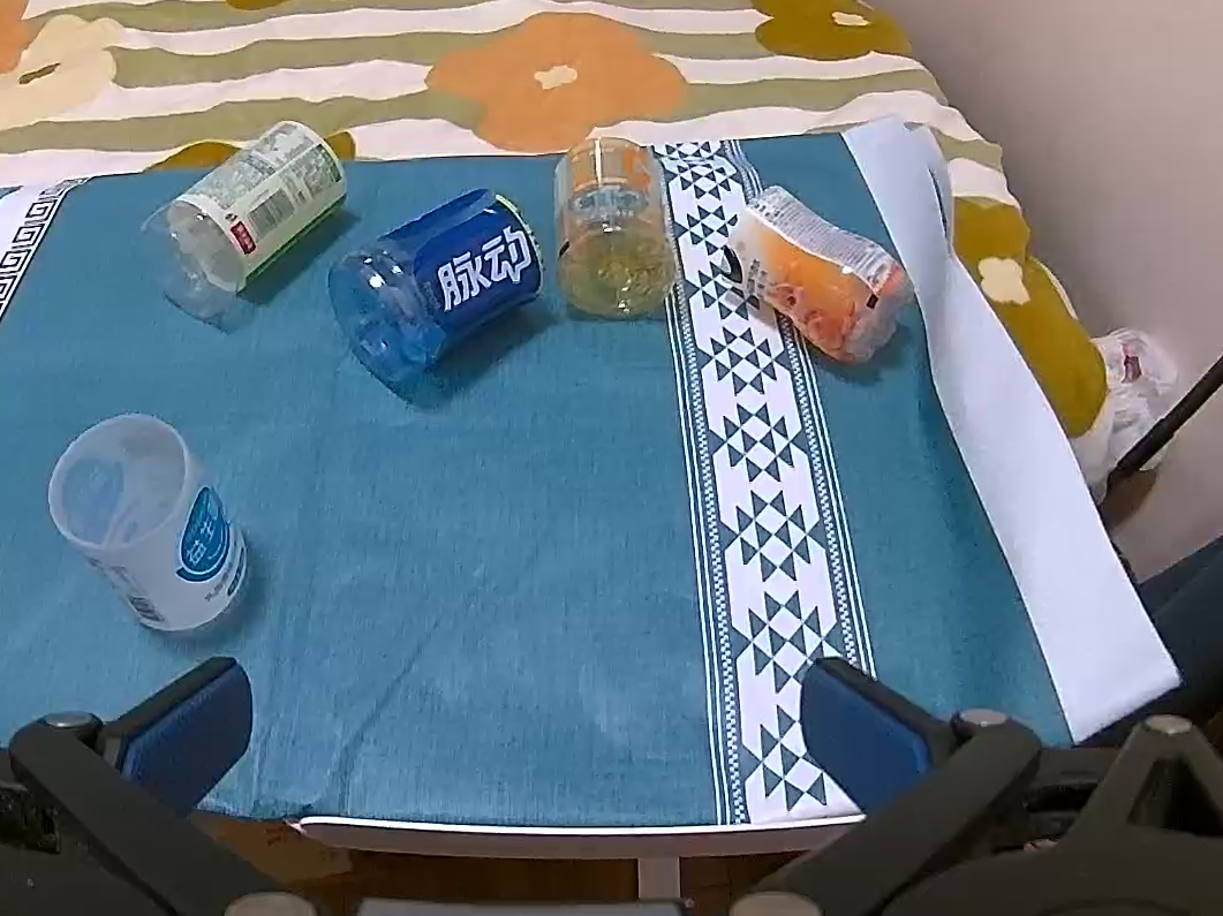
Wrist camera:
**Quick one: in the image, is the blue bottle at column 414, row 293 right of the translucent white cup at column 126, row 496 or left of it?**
Right.

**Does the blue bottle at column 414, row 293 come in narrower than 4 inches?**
Yes.

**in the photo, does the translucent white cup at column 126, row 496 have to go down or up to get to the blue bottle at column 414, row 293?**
Up.

